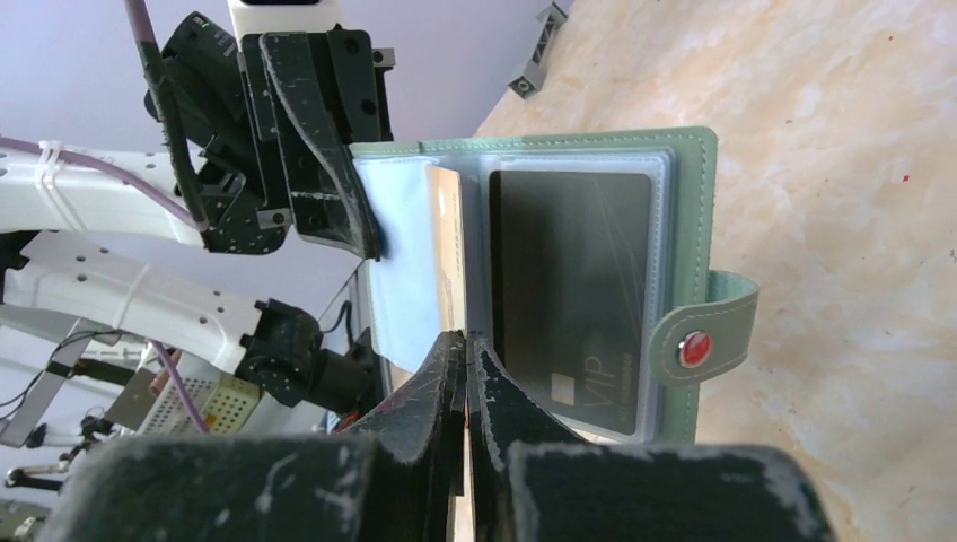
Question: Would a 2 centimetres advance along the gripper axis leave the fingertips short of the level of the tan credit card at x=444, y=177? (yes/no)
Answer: Yes.

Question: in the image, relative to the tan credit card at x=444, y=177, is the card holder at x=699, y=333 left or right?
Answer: right

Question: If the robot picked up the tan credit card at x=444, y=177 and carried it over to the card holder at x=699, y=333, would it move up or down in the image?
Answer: down

